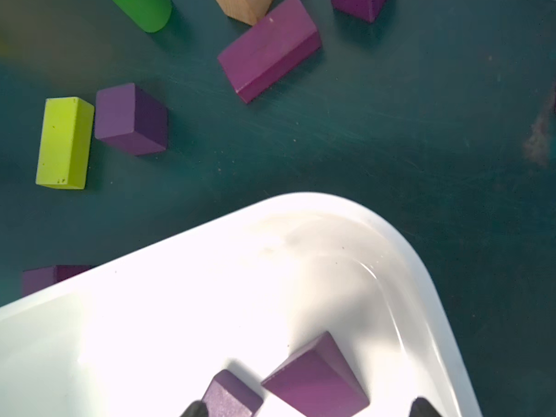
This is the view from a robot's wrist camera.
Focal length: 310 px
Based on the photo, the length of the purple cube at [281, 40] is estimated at 6cm.
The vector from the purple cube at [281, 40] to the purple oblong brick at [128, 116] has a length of 10cm.
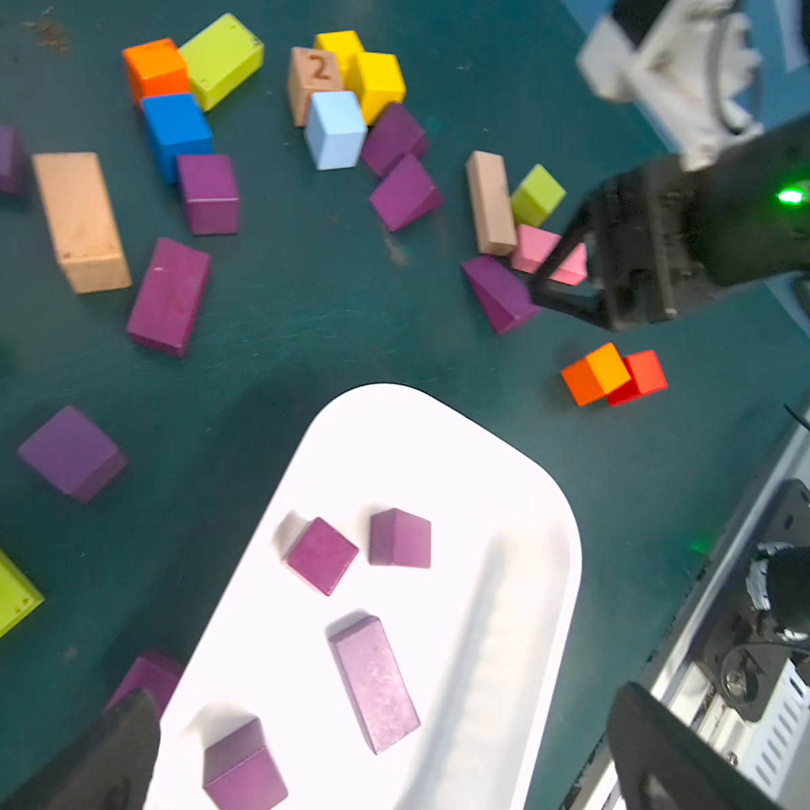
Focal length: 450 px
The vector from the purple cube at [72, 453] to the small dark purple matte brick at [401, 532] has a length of 17cm.
